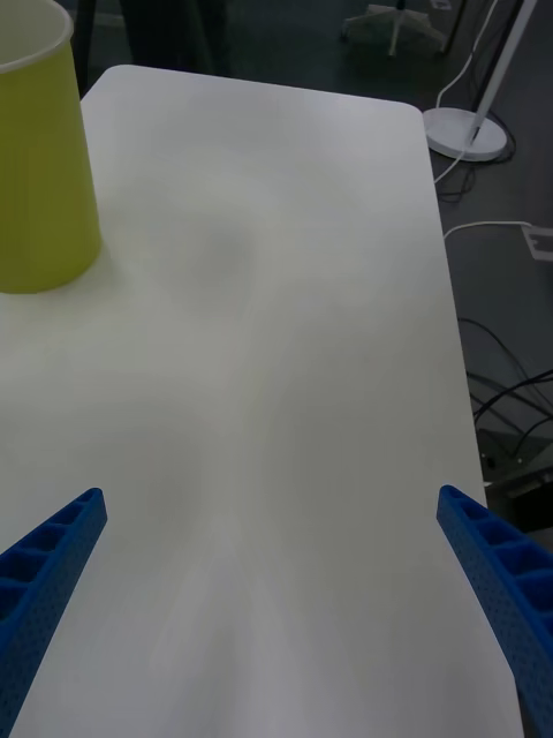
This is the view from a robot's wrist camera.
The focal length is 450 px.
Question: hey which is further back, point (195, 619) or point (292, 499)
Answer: point (292, 499)

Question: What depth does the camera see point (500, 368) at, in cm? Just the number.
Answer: 156.1

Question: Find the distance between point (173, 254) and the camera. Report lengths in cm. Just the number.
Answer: 56.5

